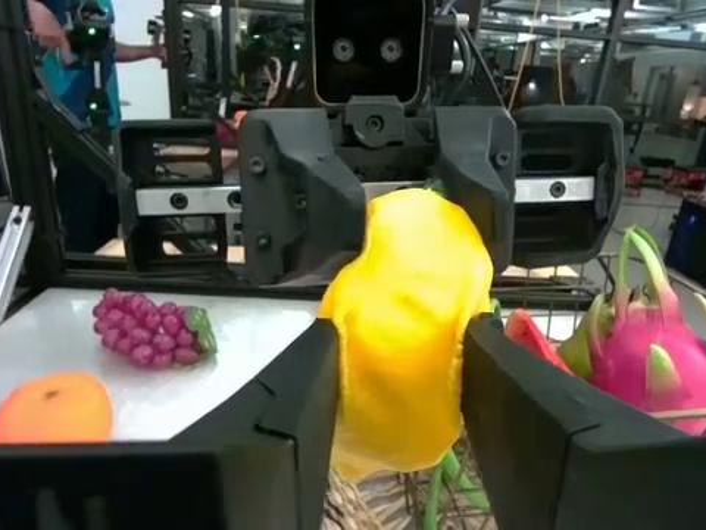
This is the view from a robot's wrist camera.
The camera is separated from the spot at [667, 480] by 0.043 metres.
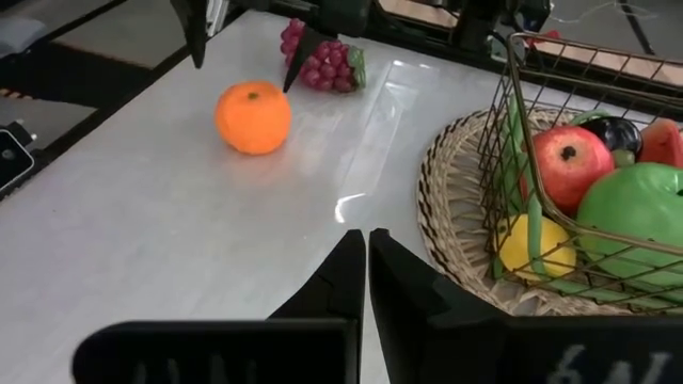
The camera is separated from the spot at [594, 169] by 0.261 metres.
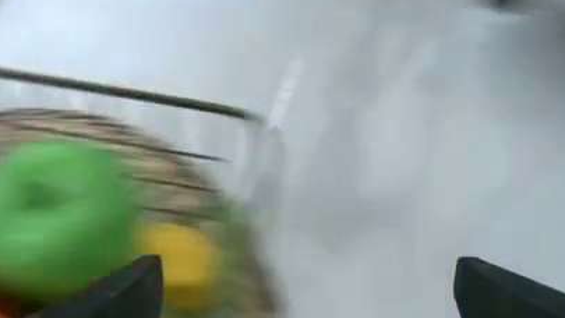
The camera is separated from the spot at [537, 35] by 0.453 metres.
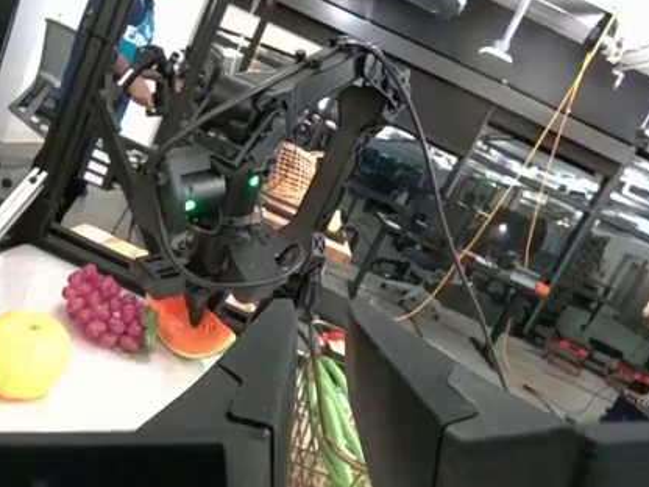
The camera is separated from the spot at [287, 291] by 0.683 metres.
